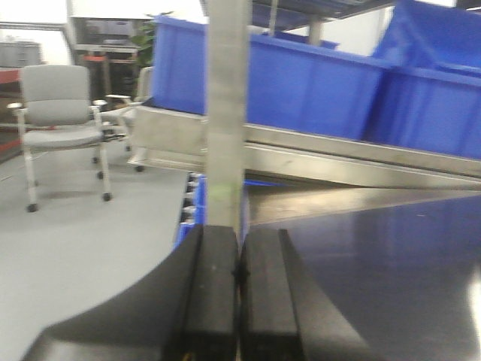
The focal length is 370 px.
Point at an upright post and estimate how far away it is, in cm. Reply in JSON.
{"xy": [226, 113], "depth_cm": 58.6}
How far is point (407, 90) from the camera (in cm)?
70.1
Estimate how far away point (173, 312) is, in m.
0.072
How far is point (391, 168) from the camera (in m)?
0.661
